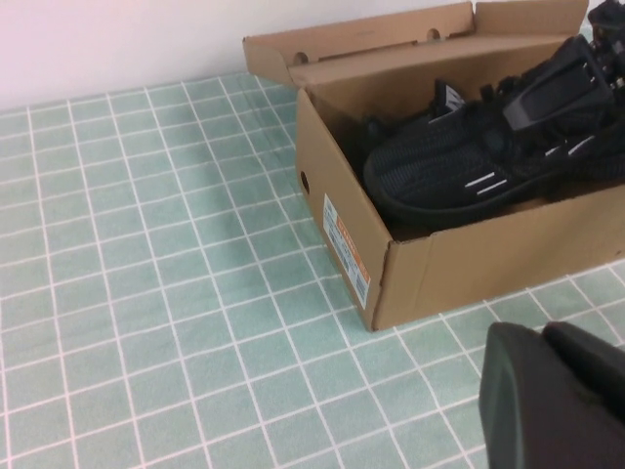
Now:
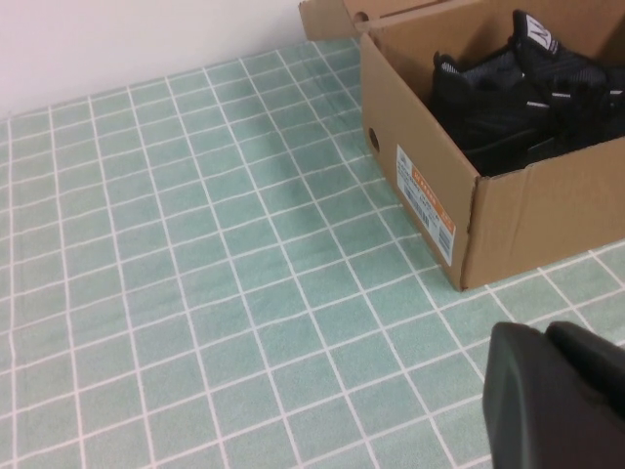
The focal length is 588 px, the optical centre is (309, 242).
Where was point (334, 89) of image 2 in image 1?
[271, 124]
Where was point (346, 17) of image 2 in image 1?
[285, 70]
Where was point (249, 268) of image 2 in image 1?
[180, 298]
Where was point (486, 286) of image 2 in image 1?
[394, 328]
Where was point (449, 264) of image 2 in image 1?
[363, 307]
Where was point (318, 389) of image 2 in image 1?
[238, 419]
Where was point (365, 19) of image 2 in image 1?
[304, 60]
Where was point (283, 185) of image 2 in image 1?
[218, 217]
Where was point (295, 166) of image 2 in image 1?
[230, 199]
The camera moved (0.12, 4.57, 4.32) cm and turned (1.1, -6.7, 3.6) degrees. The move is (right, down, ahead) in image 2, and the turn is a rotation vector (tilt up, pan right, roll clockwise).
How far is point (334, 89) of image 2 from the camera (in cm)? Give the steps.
In image 1: (271, 124)
Lens distortion: small
Without the rotation = (271, 124) rotated by (-1.1, 6.7, -3.6) degrees = (333, 136)
Disparity in y = 136 - 89 = 47 px
Pixels from centre = 136 - 242 = -106 px
Depth = (focal length × move down - pixels from centre × move ahead) / disparity = (588 × 4.57 - (-106) × 4.32) / 47 = (2687.16 - (-457.92)) / 47 = 3145.08 / 47 = 66.9 cm
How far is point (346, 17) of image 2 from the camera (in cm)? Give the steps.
In image 1: (285, 70)
Lens distortion: small
Without the rotation = (285, 70) rotated by (-1.1, 6.7, -3.6) degrees = (343, 82)
Disparity in y = 82 - 17 = 65 px
Pixels from centre = 82 - 242 = -160 px
Depth = (focal length × move down - pixels from centre × move ahead) / disparity = (588 × 4.57 - (-160) × 4.32) / 65 = (2687.16 - (-691.2)) / 65 = 3378.36 / 65 = 52.0 cm
